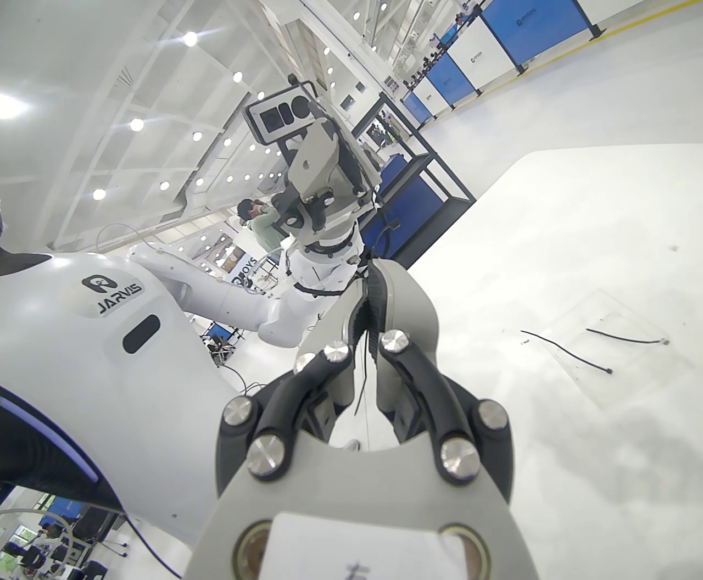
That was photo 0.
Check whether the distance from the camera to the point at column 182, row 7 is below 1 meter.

no

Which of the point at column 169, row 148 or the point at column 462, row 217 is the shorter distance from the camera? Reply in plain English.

Closer: the point at column 462, row 217

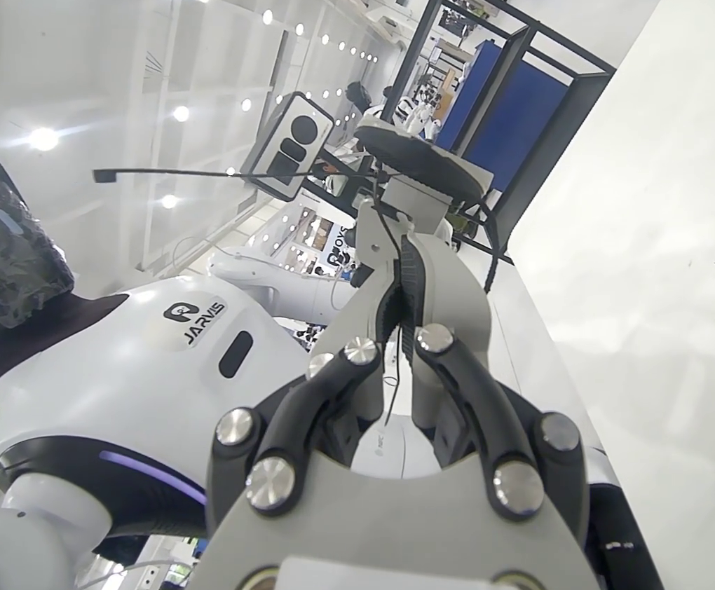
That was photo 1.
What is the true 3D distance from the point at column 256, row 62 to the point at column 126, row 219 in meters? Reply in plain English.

My estimate is 3.09 meters.

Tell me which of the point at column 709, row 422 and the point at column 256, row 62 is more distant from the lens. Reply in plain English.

The point at column 256, row 62, by depth.

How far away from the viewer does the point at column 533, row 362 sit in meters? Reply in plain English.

The camera is 1.45 meters from the point at column 533, row 362.

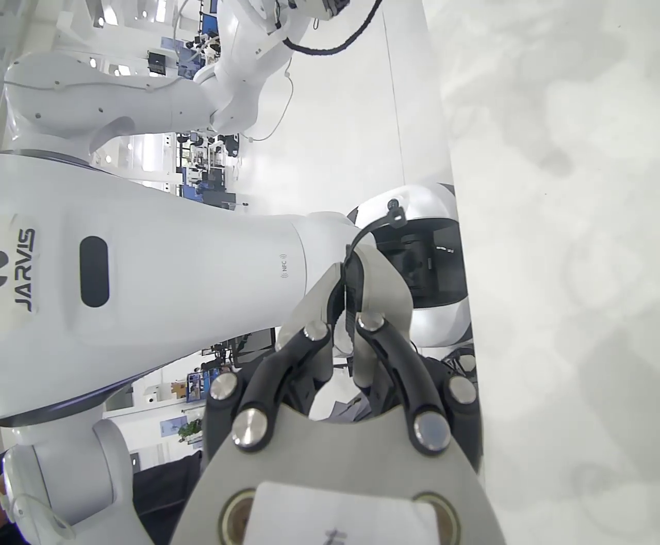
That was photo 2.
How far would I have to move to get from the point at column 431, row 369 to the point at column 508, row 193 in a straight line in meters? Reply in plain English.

~0.27 meters

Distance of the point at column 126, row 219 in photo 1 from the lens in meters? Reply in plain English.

The depth is 4.39 meters.

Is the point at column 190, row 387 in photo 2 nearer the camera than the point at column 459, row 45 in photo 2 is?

no

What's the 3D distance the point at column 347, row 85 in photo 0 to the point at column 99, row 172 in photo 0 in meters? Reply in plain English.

Close to 5.08 meters.

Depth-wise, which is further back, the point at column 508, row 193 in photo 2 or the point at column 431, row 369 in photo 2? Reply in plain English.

The point at column 508, row 193 in photo 2, it's more distant.

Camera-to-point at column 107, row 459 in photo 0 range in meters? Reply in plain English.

0.26 meters or so.

